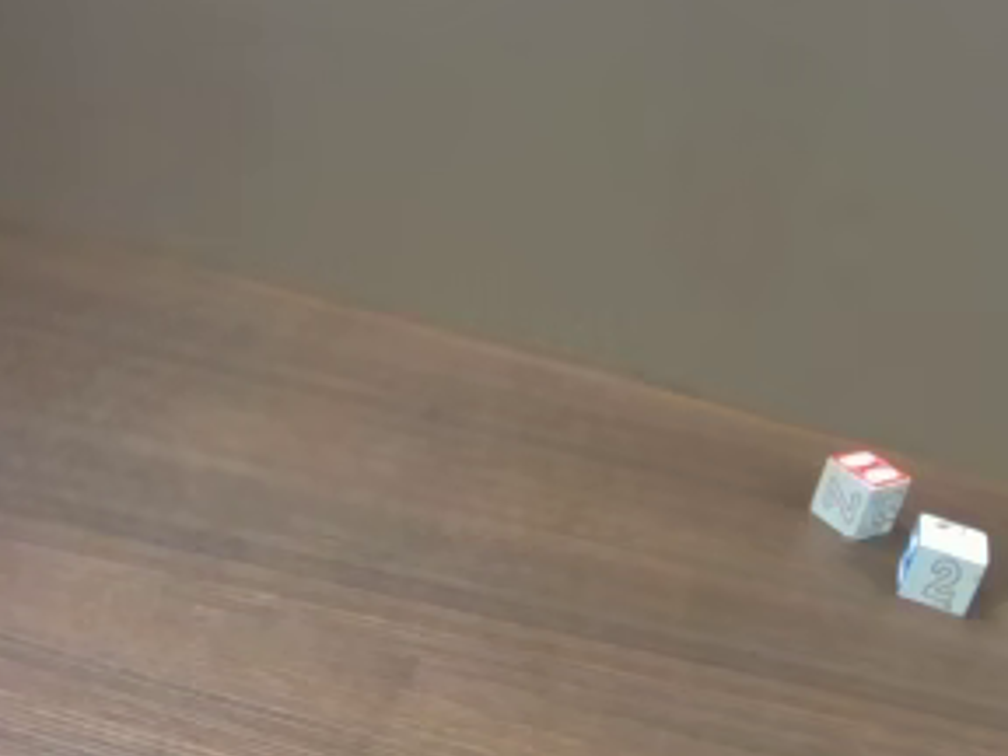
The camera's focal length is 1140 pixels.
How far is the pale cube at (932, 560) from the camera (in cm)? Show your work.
Real size ≈ 3.6 cm
Edge pixels: (903, 551), (983, 577)
Apparent size = √((983 − 903)² + (577 − 551)²) = 84 px
Depth = focal length × real size / apparent size = 1140 × 3.6 / 84 = 48.9 cm
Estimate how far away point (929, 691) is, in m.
0.444
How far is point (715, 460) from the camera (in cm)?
57.5
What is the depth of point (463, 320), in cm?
64.2
